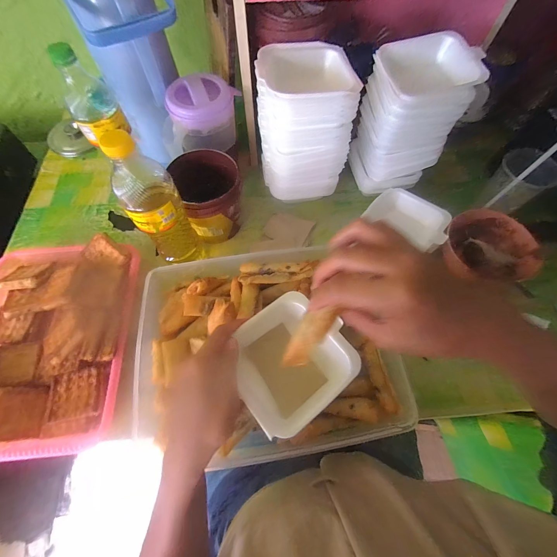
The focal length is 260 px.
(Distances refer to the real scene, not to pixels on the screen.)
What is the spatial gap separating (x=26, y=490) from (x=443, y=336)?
152.0cm

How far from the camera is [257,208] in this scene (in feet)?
1.863

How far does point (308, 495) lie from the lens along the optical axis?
1.026ft

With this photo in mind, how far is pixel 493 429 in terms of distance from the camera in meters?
0.498

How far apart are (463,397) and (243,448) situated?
35.2 centimetres

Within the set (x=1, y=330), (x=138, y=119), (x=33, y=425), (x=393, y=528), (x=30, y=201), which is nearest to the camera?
(x=393, y=528)

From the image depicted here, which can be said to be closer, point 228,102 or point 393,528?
point 393,528

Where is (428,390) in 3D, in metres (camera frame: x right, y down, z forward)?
(0.261, 0.194, 0.458)

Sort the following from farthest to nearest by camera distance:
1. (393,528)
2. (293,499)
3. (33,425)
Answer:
(33,425) → (293,499) → (393,528)

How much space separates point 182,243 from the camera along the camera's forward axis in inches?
16.46

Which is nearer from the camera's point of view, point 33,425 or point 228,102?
point 33,425

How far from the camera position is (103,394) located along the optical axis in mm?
373

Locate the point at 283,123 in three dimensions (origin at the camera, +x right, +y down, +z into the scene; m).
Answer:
(0.008, -0.233, 0.396)

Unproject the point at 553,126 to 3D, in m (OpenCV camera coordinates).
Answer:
(0.493, -0.273, 0.473)

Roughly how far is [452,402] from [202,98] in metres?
0.648

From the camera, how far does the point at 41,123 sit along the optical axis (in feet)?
2.443

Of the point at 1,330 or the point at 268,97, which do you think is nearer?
the point at 268,97

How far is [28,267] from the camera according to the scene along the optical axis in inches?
18.76

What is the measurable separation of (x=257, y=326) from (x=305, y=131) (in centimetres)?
30.0

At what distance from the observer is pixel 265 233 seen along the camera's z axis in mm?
541

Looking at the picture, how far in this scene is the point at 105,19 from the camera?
1.300ft

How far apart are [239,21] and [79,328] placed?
1.649ft

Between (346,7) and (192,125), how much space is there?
1.765 ft
